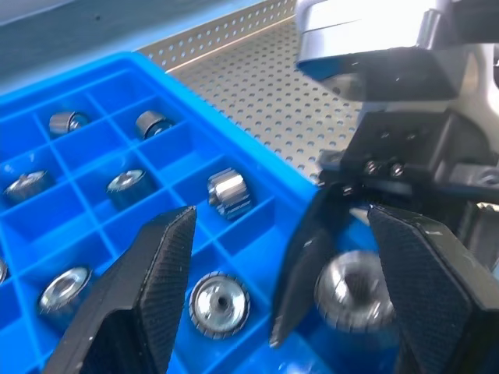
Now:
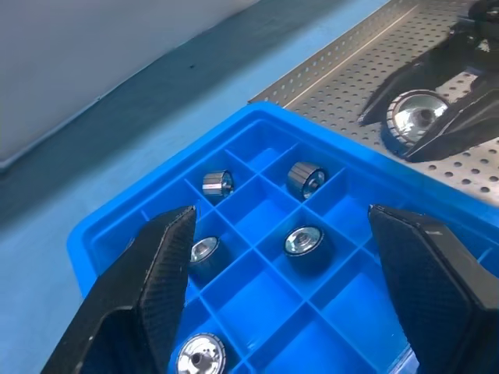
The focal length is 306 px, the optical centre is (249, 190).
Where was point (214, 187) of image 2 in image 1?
[61, 125]
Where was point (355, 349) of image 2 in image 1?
hidden
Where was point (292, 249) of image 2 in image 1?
[112, 187]
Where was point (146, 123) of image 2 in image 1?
[31, 64]
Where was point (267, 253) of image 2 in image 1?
[90, 190]
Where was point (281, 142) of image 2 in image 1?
[144, 94]
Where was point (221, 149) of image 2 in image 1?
[81, 91]
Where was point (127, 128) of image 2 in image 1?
[7, 66]
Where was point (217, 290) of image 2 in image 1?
[25, 218]
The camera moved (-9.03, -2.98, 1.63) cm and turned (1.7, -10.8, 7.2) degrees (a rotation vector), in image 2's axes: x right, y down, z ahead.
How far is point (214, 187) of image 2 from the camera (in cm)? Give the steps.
Match in image 1: (61, 125)
Lens distortion: small
With the camera's turn undone = (61, 125) rotated by (-1.7, 10.8, -7.2) degrees = (128, 158)
Parallax in x = 128 − 214 = -86 px
Pixels from centre = 128 − 249 = -121 px
Depth = (focal length × move right − pixels from centre × move ahead) ÷ parallax = (306 × (-9.03) − (-121) × 1.63) ÷ (-86) = (-2763.18 − (-197.23)) ÷ (-86) = -2565.95 ÷ (-86) = 29.8 cm
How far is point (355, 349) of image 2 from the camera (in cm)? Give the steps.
Match in image 1: hidden, so can't triangulate
Estimated depth ≈ 16.6 cm
